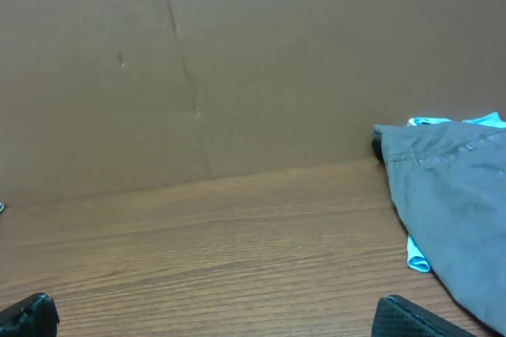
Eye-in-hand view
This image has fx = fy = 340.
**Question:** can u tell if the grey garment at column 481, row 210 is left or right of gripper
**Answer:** right

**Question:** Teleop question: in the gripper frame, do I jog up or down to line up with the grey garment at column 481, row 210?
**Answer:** down

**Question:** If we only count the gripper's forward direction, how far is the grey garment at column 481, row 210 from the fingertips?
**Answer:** 230 mm

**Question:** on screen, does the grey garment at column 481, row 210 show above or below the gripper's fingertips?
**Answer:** above

